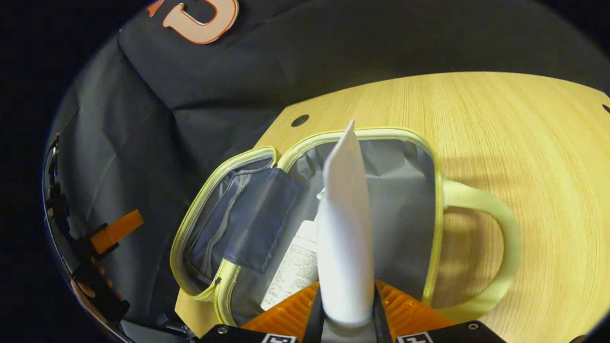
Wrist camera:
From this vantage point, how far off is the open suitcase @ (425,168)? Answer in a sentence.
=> Relative to the camera, the open suitcase @ (425,168) sits at a depth of 20.0 cm.
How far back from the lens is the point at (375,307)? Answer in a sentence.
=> Measured from the camera, the point at (375,307) is 9.1 cm away.
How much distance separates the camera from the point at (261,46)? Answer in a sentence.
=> From where the picture was taken, the point at (261,46) is about 42.4 cm away.
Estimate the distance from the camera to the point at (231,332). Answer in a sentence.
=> The point at (231,332) sits 6.1 cm from the camera.
